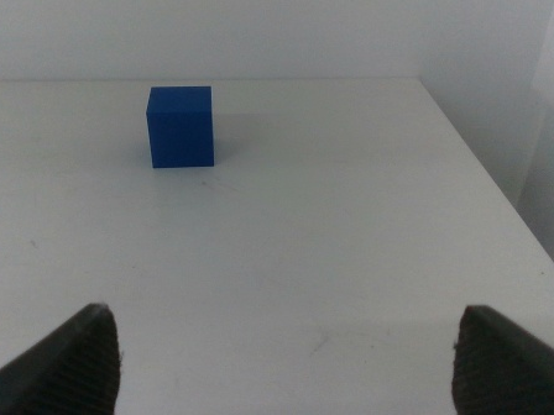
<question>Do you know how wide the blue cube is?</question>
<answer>Width-wise, the blue cube comes in at 5.0 cm.</answer>
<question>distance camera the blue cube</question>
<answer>Relative to the camera, the blue cube sits at a depth of 45.4 cm.</answer>
